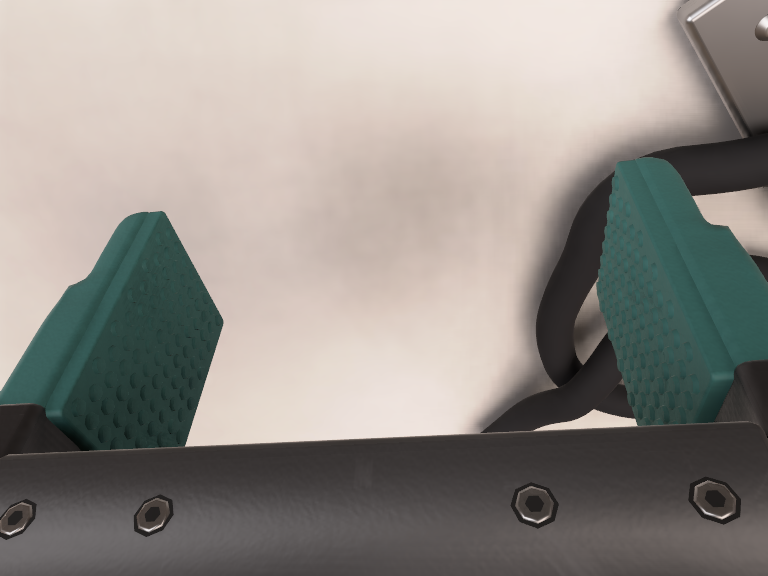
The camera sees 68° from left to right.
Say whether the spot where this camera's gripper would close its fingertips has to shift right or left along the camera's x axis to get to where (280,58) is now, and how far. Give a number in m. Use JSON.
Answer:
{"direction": "left", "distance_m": 0.030}

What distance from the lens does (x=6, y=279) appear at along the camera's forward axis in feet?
0.725

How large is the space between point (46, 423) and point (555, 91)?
0.144 meters

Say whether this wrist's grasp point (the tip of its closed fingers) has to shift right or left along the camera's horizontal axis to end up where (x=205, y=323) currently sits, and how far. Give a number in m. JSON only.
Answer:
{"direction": "left", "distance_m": 0.046}

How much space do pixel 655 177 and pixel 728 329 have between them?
0.120 feet

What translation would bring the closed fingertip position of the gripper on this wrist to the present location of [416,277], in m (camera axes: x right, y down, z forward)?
(0.011, 0.004, 0.080)

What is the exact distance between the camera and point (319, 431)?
293 mm

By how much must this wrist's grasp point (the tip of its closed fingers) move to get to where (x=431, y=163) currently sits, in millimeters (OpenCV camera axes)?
(13, -31, 45)

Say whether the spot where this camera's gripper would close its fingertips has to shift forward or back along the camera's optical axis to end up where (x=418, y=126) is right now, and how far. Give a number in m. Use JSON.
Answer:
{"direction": "forward", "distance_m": 0.036}

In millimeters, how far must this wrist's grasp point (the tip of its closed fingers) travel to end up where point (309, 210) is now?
68

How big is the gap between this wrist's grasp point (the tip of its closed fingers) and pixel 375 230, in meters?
0.066

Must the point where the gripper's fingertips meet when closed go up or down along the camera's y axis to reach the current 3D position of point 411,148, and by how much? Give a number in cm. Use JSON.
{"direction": "up", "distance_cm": 3.4}

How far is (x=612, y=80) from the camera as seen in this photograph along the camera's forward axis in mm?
155

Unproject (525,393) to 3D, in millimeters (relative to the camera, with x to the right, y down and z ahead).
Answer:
(65, 49, 262)

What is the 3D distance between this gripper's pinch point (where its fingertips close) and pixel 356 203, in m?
0.061

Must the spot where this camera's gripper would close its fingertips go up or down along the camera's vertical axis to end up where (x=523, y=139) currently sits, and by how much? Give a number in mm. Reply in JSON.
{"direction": "up", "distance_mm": 36}

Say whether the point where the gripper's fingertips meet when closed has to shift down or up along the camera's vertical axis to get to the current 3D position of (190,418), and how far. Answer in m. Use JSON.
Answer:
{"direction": "down", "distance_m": 0.038}

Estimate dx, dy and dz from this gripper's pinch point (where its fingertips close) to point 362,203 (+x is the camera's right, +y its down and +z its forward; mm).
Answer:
(-9, -20, 57)

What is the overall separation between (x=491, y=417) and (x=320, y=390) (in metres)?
0.085

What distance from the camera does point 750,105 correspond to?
0.150m
